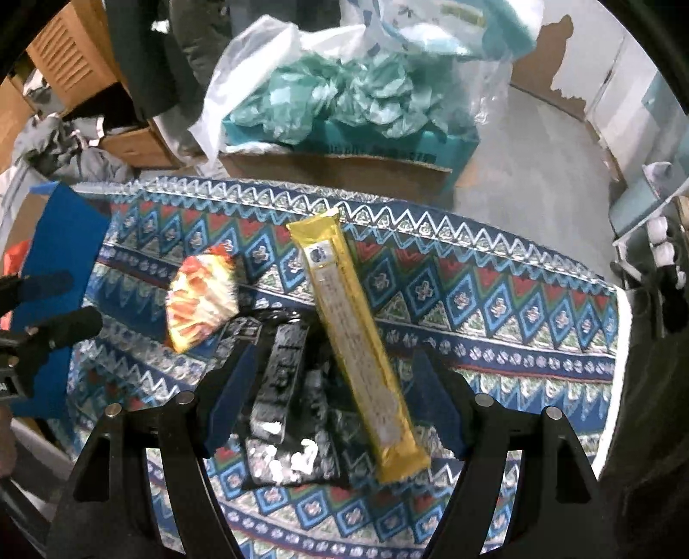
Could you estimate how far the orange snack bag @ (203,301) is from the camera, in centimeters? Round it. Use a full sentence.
The orange snack bag @ (203,301) is at a depth of 17cm.
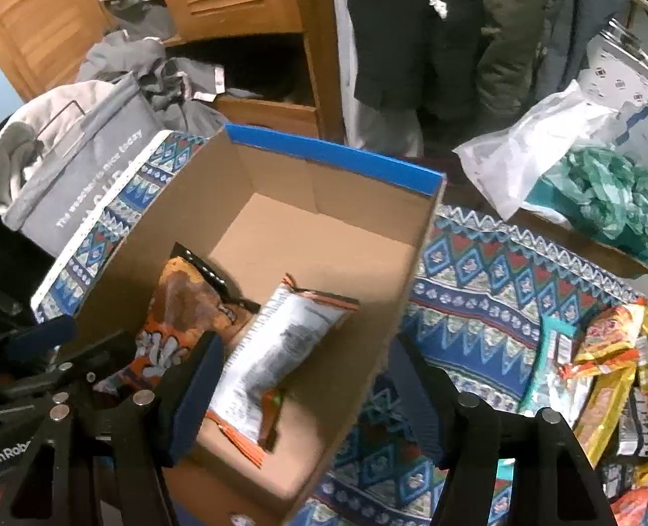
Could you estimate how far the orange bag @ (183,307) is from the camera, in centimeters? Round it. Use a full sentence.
The orange bag @ (183,307) is at a depth of 24cm.
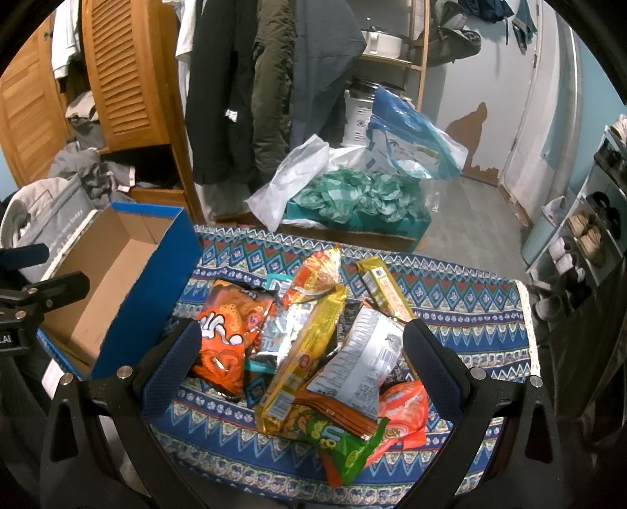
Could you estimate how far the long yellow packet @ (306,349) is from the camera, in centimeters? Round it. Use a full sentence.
The long yellow packet @ (306,349) is at a depth of 28cm.
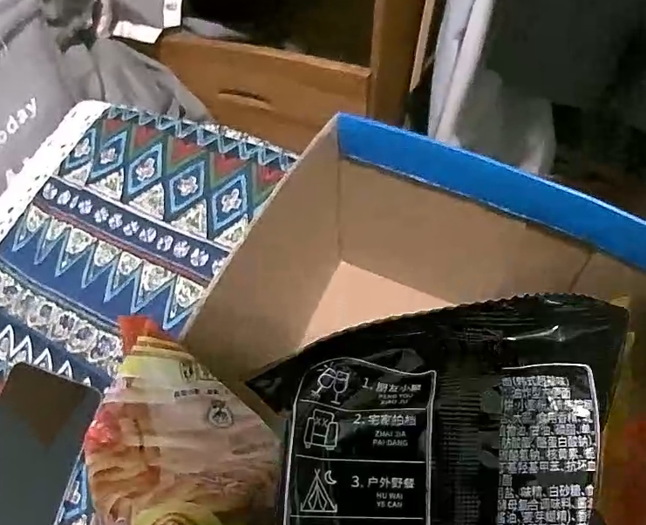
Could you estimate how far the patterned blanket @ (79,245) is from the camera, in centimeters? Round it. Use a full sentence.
The patterned blanket @ (79,245) is at a depth of 34cm.
